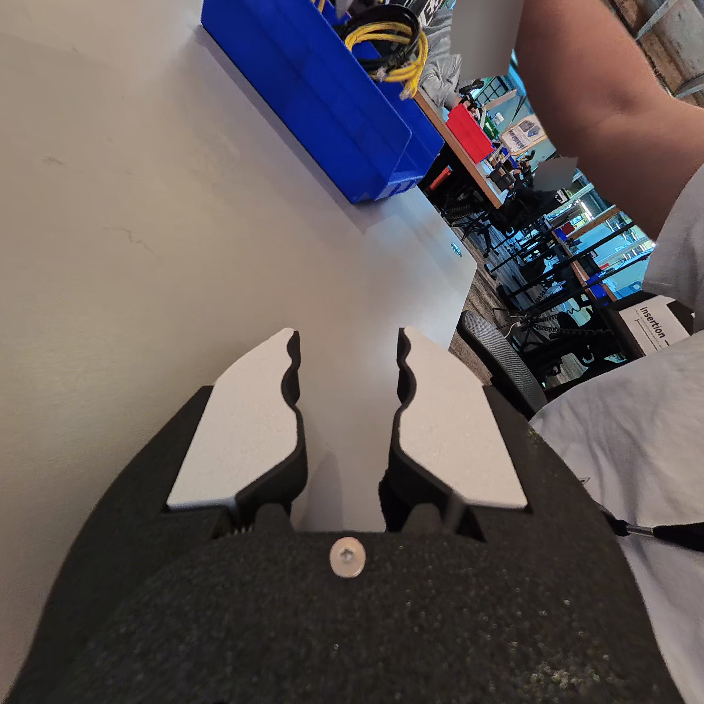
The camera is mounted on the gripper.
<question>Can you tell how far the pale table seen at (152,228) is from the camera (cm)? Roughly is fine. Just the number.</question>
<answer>18</answer>
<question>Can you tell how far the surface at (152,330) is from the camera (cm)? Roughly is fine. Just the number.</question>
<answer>15</answer>
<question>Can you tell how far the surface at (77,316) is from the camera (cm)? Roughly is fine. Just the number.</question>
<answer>13</answer>
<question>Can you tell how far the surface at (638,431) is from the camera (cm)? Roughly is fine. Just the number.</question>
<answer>24</answer>
